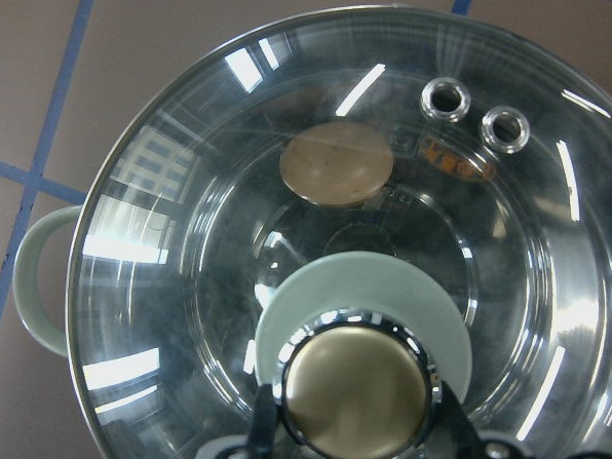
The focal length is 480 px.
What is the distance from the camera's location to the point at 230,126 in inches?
8.40

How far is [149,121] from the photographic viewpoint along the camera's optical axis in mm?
189

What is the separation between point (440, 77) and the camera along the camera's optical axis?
199mm

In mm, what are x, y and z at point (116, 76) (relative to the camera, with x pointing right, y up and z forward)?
(-131, 106, 334)

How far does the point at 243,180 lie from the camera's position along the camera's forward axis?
0.247 meters

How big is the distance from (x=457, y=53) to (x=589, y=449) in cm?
17.1

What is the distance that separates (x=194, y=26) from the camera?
1.066ft

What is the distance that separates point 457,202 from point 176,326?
16.1 cm

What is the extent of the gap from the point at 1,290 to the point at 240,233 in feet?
0.711

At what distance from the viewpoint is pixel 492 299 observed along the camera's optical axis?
0.260 meters

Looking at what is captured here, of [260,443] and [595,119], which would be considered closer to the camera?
[260,443]

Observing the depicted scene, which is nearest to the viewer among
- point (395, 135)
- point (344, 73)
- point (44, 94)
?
point (344, 73)

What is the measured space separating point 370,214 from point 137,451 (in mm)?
165

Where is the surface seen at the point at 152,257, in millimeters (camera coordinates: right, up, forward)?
(-71, -13, 223)

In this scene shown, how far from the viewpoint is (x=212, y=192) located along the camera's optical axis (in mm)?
236

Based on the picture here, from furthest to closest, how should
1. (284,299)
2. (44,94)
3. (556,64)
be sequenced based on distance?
(44,94), (556,64), (284,299)

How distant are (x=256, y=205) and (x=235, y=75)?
0.086 metres

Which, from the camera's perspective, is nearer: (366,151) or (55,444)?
(366,151)

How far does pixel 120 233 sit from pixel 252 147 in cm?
7.3

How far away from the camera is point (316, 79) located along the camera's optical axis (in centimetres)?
20.6

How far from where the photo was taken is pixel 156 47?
32.9cm

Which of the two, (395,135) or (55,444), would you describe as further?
(55,444)

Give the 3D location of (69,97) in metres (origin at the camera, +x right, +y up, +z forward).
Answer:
(-0.166, 0.093, 0.340)
